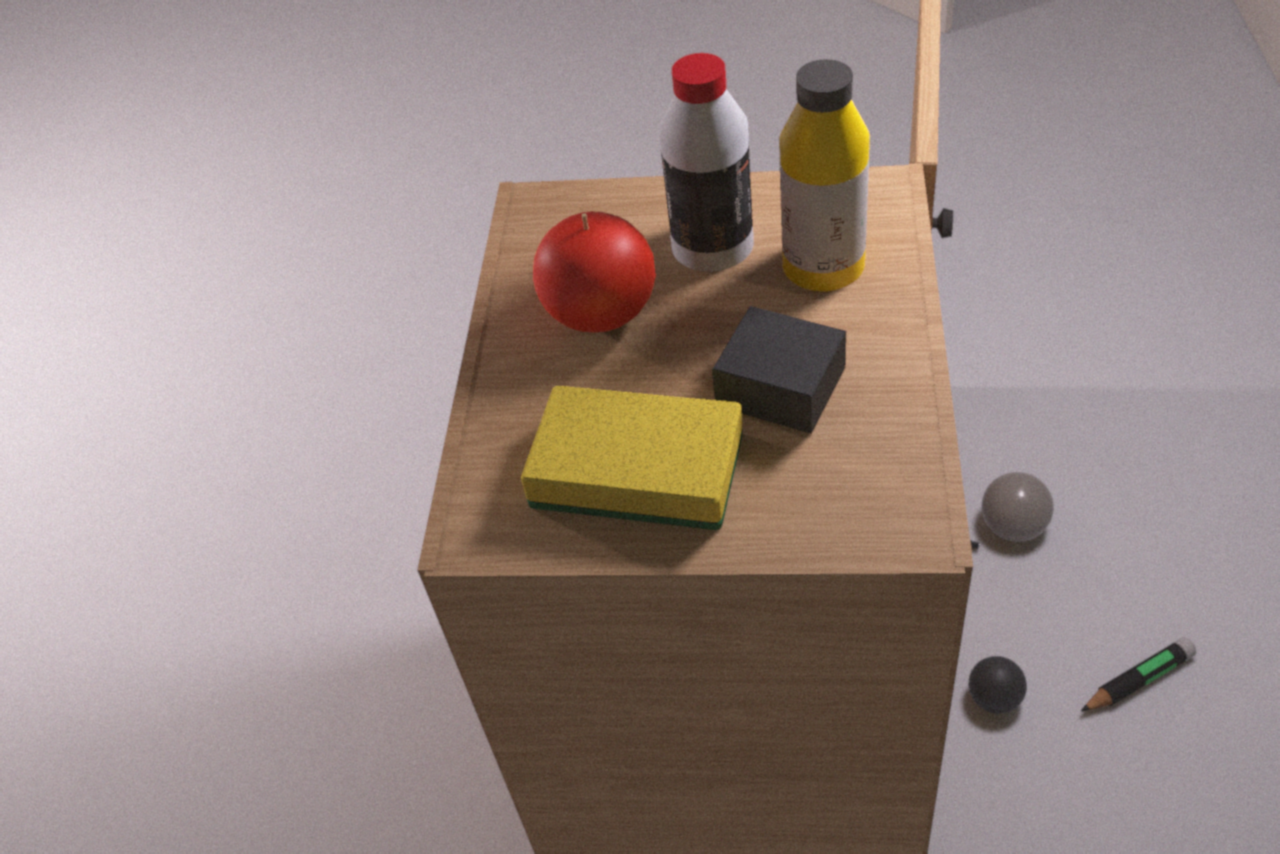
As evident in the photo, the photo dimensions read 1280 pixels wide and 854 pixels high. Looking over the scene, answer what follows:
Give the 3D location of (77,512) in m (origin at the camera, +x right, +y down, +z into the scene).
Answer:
(-0.611, 0.093, 1.393)

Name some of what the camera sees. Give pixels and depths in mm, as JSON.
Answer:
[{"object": "block", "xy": [780, 368], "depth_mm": 686}, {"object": "ball", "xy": [1017, 506], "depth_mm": 1195}]

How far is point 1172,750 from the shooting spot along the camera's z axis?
1.09 meters

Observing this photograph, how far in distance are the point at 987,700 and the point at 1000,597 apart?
0.13 meters

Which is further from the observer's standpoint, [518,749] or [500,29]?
[500,29]

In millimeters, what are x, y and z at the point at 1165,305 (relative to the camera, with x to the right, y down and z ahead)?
(584, -135, 1424)

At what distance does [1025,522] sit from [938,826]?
298 mm

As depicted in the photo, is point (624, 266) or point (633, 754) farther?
point (633, 754)

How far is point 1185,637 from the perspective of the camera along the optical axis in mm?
1137

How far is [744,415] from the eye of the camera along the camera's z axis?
0.71 meters

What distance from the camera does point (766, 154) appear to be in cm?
167.5

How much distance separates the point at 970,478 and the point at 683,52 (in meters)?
0.85

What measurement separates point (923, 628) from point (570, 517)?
0.19 metres

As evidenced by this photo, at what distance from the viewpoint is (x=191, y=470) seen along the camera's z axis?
141.6cm

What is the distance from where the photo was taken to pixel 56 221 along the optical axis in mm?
1741

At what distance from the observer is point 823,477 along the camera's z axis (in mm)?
674

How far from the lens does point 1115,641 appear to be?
116.0cm

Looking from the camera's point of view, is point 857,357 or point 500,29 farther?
point 500,29
